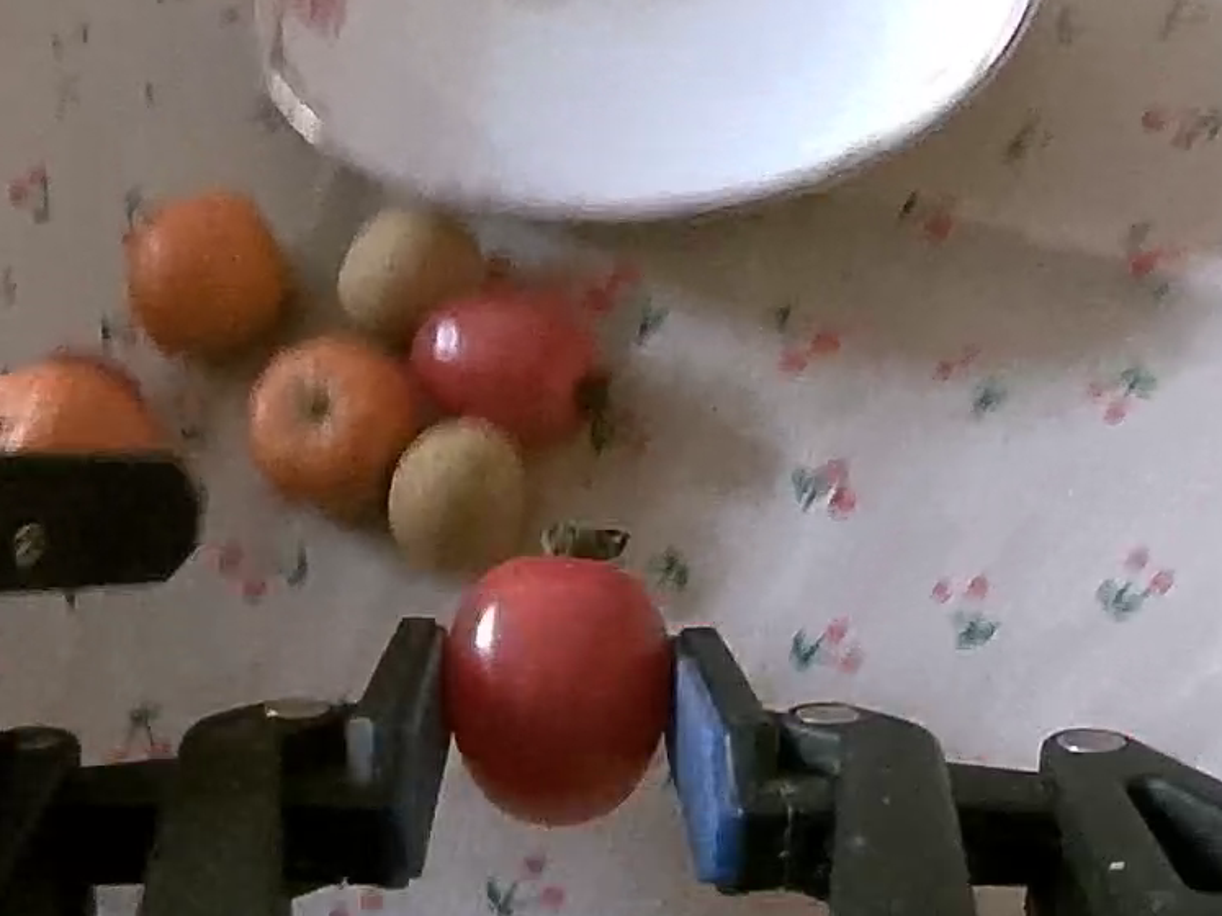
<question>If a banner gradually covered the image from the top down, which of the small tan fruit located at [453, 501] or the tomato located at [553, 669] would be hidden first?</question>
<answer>the small tan fruit</answer>
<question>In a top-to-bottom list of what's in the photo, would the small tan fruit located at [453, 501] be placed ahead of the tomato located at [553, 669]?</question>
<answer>yes</answer>
